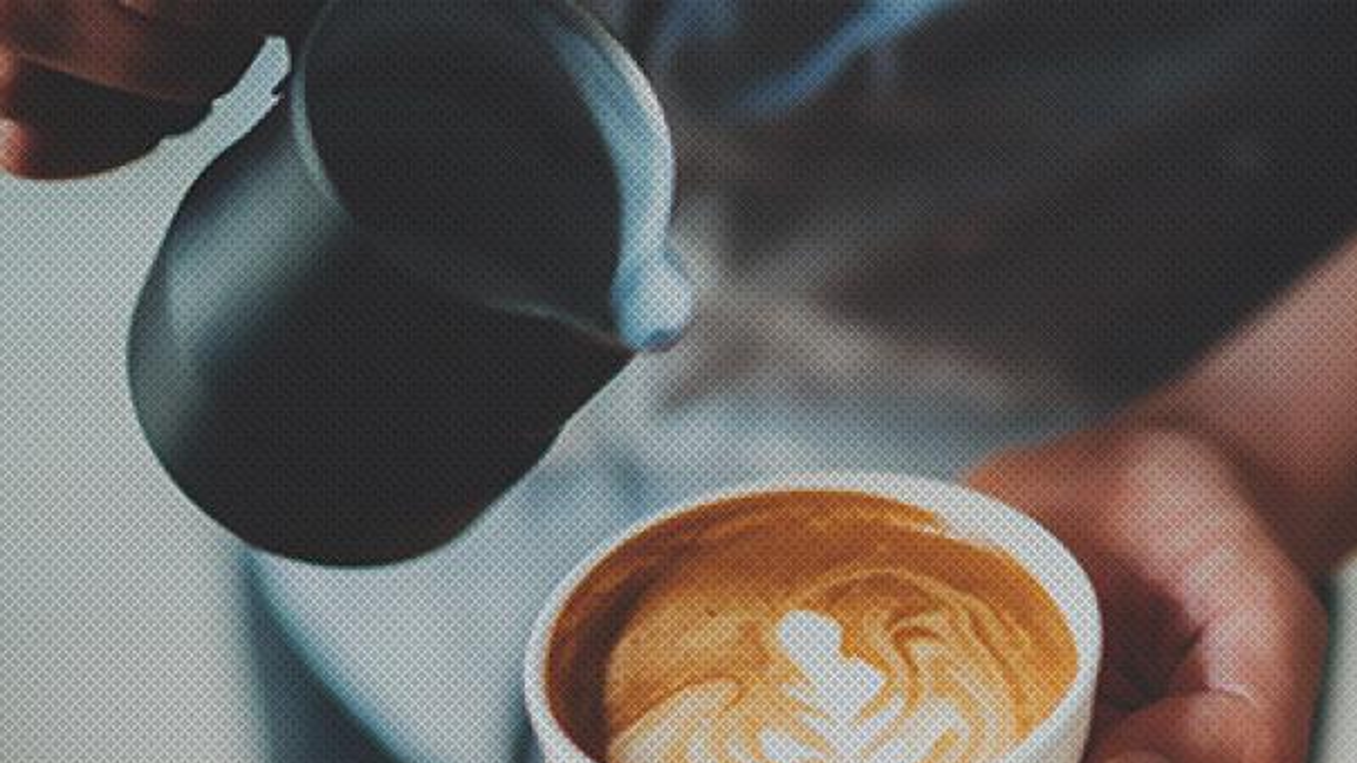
(1) Please determine how far apart the coffee drink near (806,656) and pixel (1272,703) are. Answer in centimeters. Answer in JSON.
Solution: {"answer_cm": 10.6}
(2) From where the camera sits, does pixel (617,593) lie nearer than pixel (617,499)? Answer in JSON.
Solution: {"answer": true}
(3) farther from camera: pixel (1272,703) than pixel (934,378)? Answer in JSON.
Solution: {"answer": false}
(4) Is distance camera to the coffee drink near (806,656) smaller than 85 cm? Answer in JSON.
Solution: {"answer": true}
(5) Estimate, in the real 3D scene, the distance from pixel (617,593) to pixel (617,499). Answer in centimeters. Answer in JSON.
Solution: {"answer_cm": 20.8}
